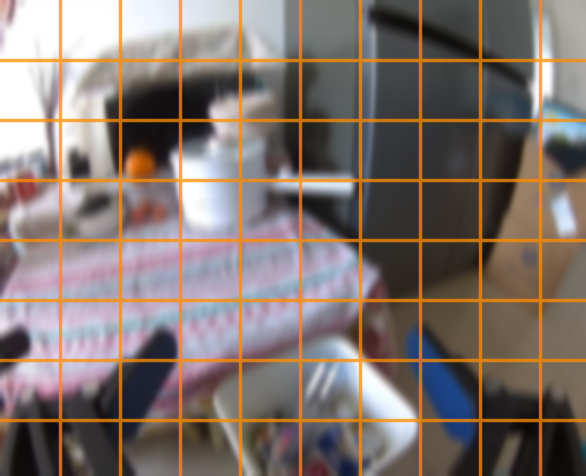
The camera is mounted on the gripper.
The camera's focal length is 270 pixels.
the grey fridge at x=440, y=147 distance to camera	609 mm
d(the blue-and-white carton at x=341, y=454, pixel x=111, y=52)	1027 mm
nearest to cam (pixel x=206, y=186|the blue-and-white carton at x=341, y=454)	the blue-and-white carton at x=341, y=454
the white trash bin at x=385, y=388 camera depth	342 mm
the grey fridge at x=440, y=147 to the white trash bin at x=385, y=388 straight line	592 mm
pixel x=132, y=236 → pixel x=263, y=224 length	342 mm
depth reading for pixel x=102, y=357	305 mm
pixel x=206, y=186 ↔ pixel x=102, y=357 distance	393 mm
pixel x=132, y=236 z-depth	613 mm
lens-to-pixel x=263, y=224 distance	647 mm
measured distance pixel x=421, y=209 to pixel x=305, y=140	446 mm
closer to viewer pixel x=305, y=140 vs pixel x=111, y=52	pixel x=111, y=52
